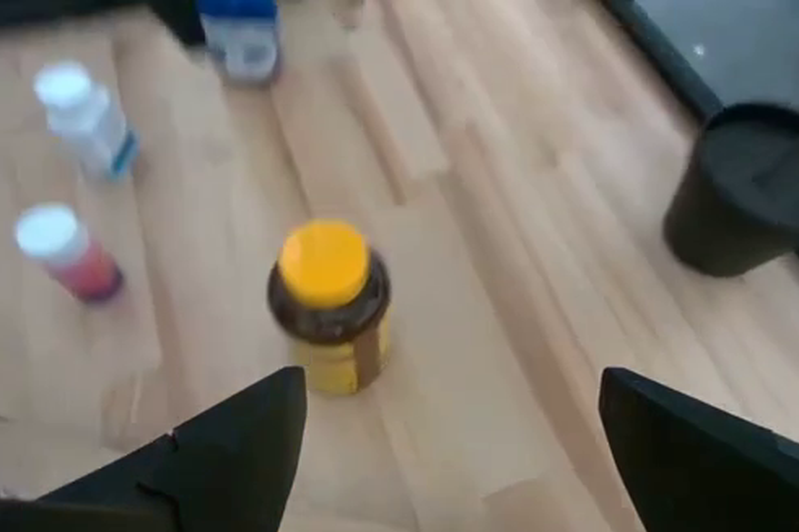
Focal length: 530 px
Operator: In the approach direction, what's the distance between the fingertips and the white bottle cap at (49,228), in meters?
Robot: approximately 0.242 m
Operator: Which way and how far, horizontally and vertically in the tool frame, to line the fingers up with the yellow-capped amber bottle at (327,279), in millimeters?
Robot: left by 53 mm; down by 31 mm
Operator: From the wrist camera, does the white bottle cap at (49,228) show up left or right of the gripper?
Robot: left
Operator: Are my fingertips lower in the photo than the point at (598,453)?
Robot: no
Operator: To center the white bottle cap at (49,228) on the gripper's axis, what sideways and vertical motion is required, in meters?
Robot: left by 0.247 m; down by 0.023 m
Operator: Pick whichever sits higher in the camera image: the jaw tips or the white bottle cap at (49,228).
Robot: the white bottle cap at (49,228)
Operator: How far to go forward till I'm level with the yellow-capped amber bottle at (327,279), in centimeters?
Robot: approximately 16.2 cm
